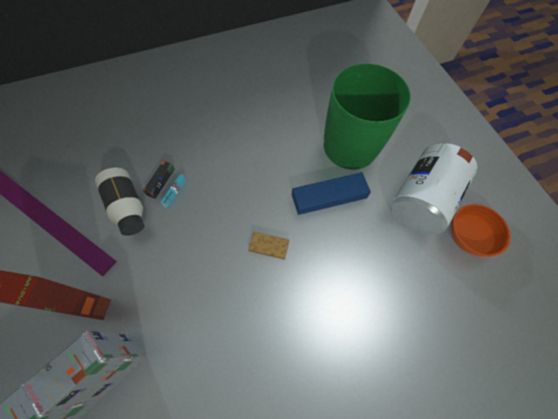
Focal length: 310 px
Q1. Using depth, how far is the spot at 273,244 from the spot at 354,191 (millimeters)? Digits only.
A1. 137

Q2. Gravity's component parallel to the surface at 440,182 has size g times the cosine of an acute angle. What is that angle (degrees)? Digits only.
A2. 87

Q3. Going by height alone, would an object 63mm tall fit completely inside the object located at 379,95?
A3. Yes

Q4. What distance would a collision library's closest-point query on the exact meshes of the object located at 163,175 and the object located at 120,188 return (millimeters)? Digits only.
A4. 8

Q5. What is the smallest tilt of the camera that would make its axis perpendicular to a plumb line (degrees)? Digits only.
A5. 66

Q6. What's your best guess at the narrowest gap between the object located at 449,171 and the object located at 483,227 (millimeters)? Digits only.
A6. 7

